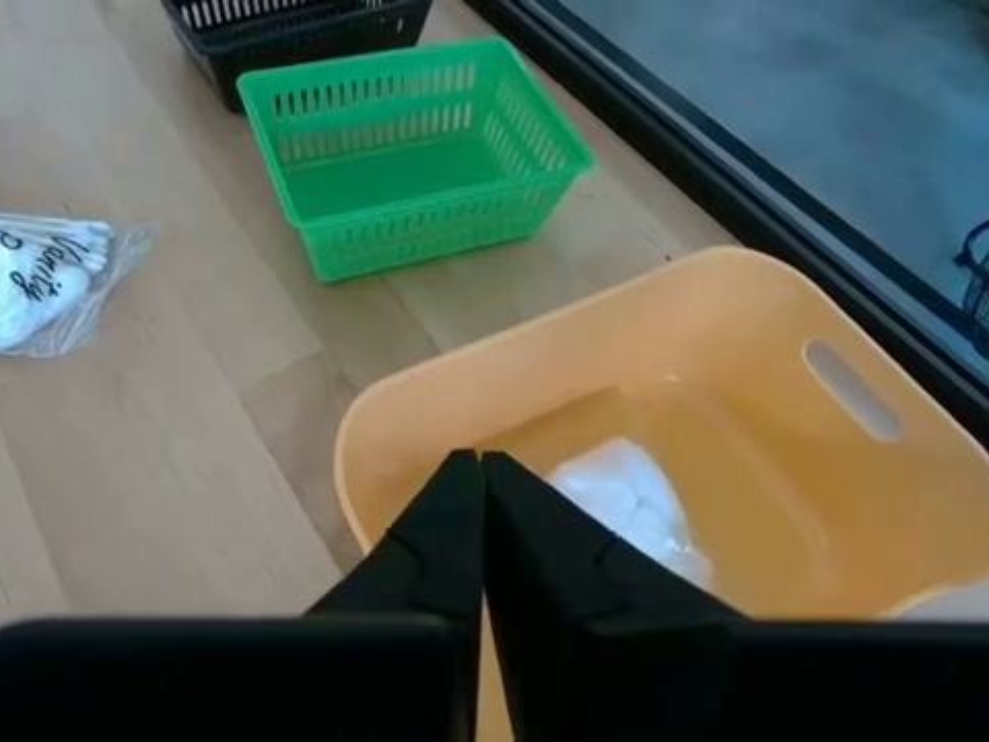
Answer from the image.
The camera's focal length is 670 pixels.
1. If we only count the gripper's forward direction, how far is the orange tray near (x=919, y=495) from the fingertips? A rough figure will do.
0.12 m.
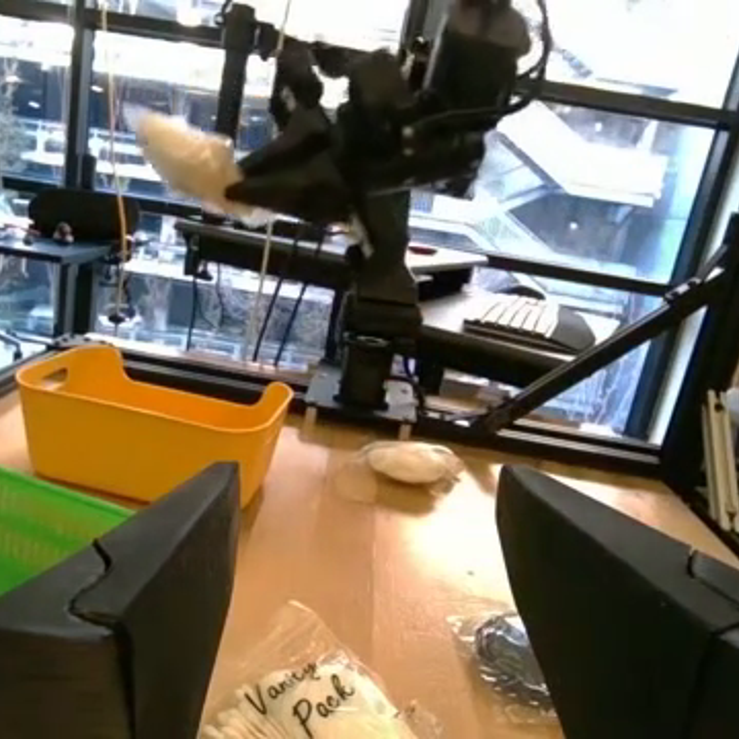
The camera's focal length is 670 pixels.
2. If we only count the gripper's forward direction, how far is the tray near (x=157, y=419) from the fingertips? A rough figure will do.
0.34 m.
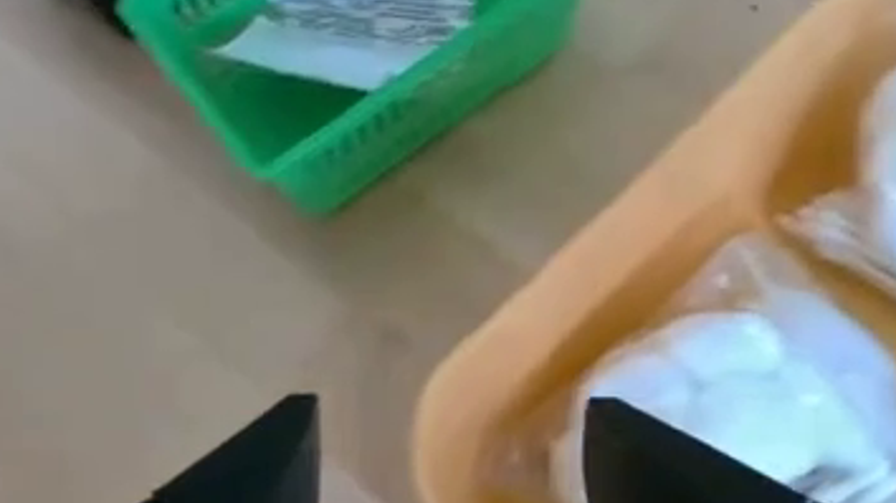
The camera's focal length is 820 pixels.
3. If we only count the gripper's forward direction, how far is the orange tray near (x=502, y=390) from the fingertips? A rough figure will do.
0.10 m.
